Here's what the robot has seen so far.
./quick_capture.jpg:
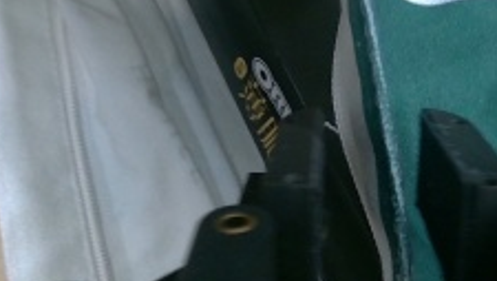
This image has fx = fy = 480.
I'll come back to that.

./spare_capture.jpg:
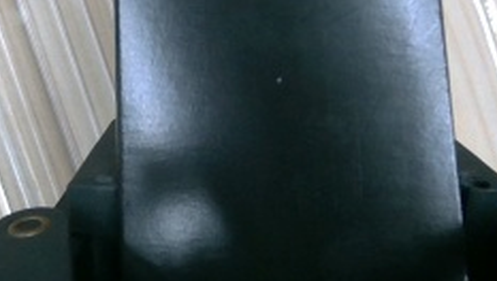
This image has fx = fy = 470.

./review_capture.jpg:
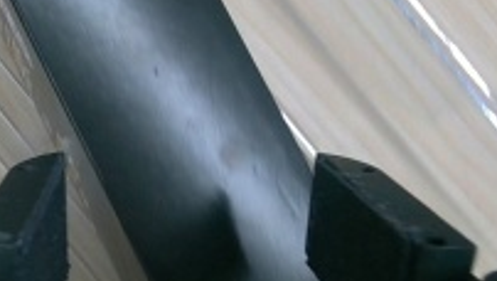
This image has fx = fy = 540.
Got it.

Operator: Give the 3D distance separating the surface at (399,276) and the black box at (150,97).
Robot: 7.8 cm
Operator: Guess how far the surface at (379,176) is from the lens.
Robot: 9.8 cm
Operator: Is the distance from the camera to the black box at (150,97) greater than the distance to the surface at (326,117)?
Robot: no
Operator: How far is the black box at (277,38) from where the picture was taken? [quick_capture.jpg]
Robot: 18.8 cm
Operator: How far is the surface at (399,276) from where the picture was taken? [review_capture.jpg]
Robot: 7.8 cm
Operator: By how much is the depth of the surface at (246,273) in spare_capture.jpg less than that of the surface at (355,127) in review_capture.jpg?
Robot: 14.8 cm
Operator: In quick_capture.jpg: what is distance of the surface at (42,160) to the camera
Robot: 17.4 cm
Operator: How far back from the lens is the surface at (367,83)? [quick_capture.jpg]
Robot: 10.2 cm
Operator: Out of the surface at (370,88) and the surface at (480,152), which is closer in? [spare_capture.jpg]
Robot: the surface at (370,88)
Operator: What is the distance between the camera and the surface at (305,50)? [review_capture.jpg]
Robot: 21.7 cm
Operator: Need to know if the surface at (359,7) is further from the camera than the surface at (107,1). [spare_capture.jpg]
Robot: no
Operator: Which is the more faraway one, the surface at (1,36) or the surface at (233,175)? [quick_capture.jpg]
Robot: the surface at (233,175)
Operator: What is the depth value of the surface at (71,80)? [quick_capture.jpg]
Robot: 18.6 cm
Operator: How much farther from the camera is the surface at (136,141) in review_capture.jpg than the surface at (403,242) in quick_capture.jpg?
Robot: 3.6 cm
